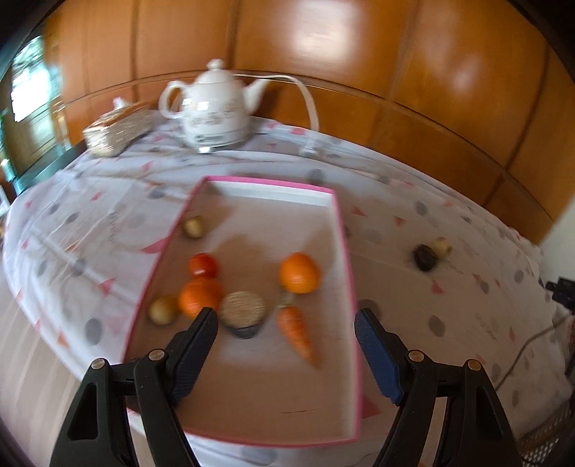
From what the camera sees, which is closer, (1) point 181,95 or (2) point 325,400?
(2) point 325,400

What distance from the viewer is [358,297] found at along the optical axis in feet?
0.759

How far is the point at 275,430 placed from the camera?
134 mm

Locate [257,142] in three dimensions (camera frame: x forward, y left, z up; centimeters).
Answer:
(45.3, 6.4, 24.3)

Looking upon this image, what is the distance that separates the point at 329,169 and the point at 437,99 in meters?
0.331

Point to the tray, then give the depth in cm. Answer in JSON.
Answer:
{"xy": [345, 252], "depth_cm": 22.8}

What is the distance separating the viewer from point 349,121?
43.7cm

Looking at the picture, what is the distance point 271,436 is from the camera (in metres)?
0.129

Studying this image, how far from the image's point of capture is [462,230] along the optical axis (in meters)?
0.363

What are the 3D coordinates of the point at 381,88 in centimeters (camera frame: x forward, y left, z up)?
(35.4, -20.9, 35.5)

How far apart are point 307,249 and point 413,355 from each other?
0.652ft

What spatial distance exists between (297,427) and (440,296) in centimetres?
25.1

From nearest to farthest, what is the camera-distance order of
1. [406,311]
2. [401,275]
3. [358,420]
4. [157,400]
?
[157,400], [358,420], [406,311], [401,275]

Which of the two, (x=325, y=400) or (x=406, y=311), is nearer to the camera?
(x=325, y=400)

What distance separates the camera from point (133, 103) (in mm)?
393

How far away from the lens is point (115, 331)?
163mm

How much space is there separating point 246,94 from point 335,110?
8.11 inches

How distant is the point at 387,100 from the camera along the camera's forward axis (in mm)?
372
